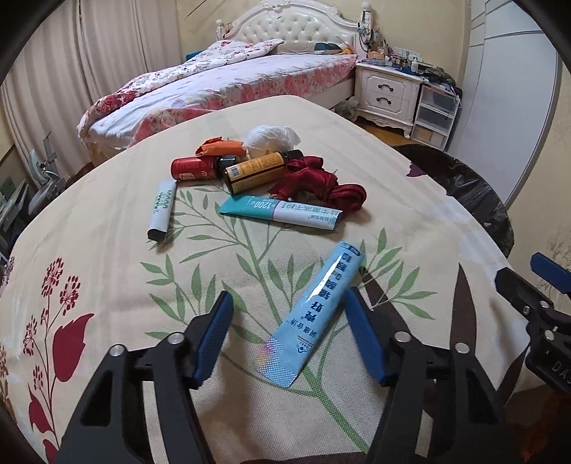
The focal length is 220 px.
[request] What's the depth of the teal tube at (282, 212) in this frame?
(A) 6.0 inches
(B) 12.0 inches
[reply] A
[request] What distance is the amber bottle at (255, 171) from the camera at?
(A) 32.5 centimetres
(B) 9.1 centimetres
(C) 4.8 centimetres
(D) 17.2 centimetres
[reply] D
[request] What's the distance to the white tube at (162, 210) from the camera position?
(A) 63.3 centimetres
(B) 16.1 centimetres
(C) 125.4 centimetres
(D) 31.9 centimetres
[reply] B
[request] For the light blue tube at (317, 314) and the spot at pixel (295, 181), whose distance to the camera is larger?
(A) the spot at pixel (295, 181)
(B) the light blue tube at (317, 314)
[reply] A
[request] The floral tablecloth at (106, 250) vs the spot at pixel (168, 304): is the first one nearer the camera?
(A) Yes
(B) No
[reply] B
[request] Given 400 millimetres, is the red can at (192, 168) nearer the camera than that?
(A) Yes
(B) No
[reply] A
